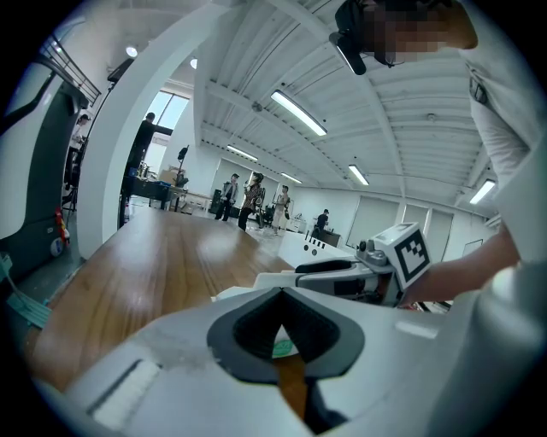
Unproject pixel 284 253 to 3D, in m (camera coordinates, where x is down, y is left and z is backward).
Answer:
(0.725, -0.167, -2.688)

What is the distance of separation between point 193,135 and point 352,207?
688.0 centimetres

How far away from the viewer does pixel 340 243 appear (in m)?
4.360

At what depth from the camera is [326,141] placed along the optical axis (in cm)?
268.7

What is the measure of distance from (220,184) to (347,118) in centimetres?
481.1

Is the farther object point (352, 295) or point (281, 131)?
point (281, 131)

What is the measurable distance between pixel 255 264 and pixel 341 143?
10.831 feet

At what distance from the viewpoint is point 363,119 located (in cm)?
164.7

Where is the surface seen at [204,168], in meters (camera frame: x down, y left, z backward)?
(-2.156, 2.993, -4.798)

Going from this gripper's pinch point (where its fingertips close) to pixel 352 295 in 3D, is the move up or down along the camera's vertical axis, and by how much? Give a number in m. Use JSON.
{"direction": "down", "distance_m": 0.047}

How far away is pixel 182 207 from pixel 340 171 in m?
5.088

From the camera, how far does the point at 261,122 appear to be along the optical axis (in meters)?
2.705

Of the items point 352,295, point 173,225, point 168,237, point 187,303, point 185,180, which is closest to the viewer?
point 352,295

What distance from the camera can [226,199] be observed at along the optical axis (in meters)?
3.228

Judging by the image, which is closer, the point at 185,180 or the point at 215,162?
the point at 185,180

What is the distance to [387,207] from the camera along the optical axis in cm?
351.3

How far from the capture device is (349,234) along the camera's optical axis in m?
4.207

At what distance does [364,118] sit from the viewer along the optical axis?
1603 millimetres

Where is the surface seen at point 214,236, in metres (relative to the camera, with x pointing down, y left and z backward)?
(0.077, 0.278, -0.551)

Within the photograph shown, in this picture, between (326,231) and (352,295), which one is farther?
(326,231)

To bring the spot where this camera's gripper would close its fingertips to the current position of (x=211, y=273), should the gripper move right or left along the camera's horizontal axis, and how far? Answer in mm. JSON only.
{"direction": "left", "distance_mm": 170}

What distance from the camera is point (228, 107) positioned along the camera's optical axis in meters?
2.328

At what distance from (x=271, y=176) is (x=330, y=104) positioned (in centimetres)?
323.3

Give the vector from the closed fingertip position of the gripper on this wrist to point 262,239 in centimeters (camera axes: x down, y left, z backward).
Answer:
(50.2, 39.1, -351.8)

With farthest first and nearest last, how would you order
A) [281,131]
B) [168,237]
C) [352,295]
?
[281,131] > [168,237] > [352,295]

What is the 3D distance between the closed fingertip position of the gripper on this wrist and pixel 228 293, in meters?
0.170

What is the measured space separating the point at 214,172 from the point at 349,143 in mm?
4955
